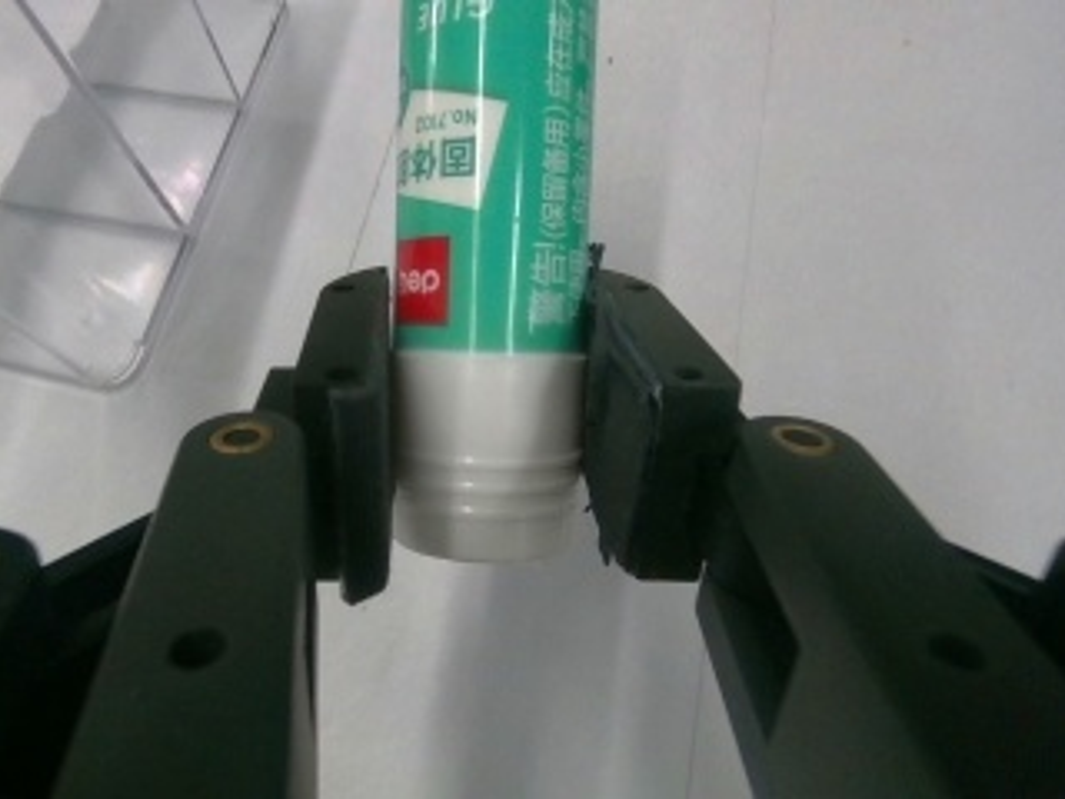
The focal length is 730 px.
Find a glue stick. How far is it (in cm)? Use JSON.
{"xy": [497, 54], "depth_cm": 7.5}
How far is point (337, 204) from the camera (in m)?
0.182
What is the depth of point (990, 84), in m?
0.179
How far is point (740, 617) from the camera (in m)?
0.067
